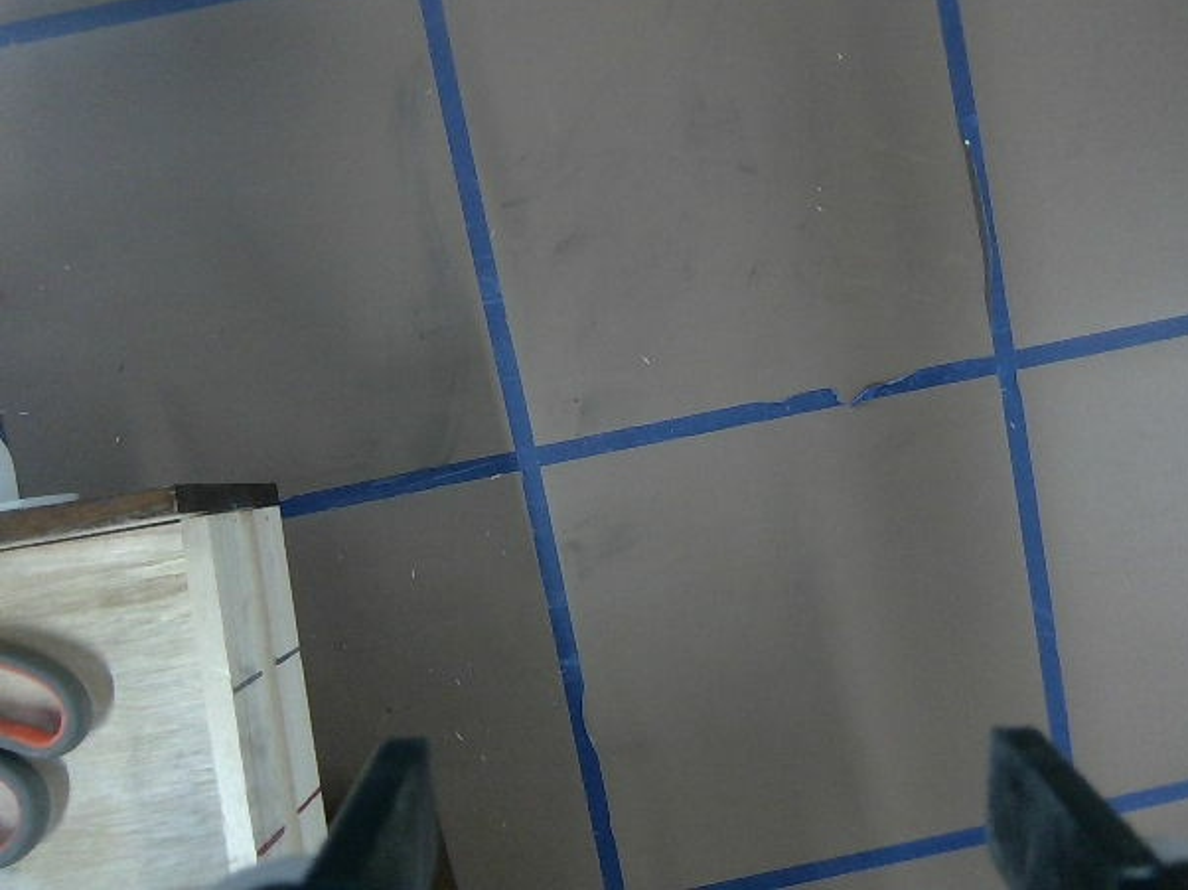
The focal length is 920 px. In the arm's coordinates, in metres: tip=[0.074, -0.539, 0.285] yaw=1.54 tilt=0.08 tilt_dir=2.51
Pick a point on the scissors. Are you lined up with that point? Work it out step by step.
Scissors: pixel (42, 733)
Where the gripper would land: (639, 514)
Gap right in the image ≈ -0.219 m
Gap up in the image ≈ -0.057 m
Image right, in the arm's axes = (cos(yaw), sin(yaw)) = (cos(1.54), sin(1.54)) = (0.031, 1.000)
Image up, in the arm's axes = (-sin(yaw), cos(yaw)) = (-1.000, 0.031)
Move = gap right · image right + gap up · image up = -0.219 · (0.031, 1.000) + (-0.057) · (-1.000, 0.031) = (0.050, -0.221) m
New position = tip + move = (0.074, -0.539) + (0.050, -0.221) = (0.124, -0.760) m
Length of the move = √(0.050² + (-0.221)²) = 0.227 m
Lined up (within 0.02 m)? 0.227 ≥ 0.02, so no
